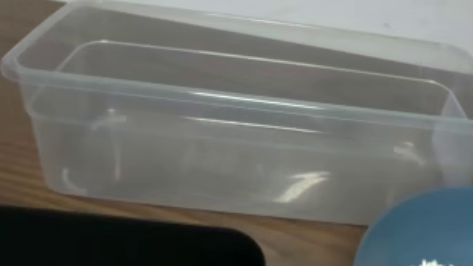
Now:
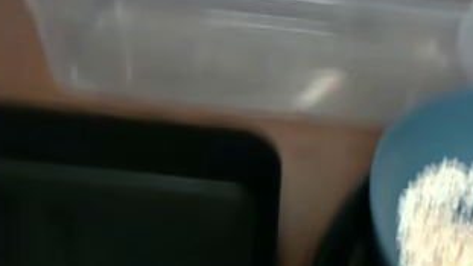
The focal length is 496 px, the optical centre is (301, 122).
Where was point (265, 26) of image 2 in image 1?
[250, 132]
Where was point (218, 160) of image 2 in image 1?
[202, 262]
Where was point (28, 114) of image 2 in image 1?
[16, 218]
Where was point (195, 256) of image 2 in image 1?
out of view
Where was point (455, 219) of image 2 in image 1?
out of view
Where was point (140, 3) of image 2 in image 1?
[133, 111]
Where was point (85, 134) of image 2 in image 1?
[72, 237]
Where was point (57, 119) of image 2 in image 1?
[45, 222]
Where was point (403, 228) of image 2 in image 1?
out of view
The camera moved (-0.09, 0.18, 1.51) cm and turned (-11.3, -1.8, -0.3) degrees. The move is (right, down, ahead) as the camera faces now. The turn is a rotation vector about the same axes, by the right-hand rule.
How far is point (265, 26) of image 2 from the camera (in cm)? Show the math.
In image 1: (250, 132)
Lens distortion: small
Corrected for the turn = (250, 132) rotated by (11.3, 1.8, 0.3) degrees = (265, 33)
Parallax in y = 33 − 26 = 7 px, too small to triangulate
Estimated depth ≈ 28.6 cm
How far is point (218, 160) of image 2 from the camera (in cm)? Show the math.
In image 1: (202, 262)
Lens distortion: small
Corrected for the turn = (202, 262) rotated by (11.3, 1.8, 0.3) degrees = (221, 160)
Parallax in x = 221 − 218 = 3 px, too small to triangulate
Estimated depth ≈ 27.9 cm
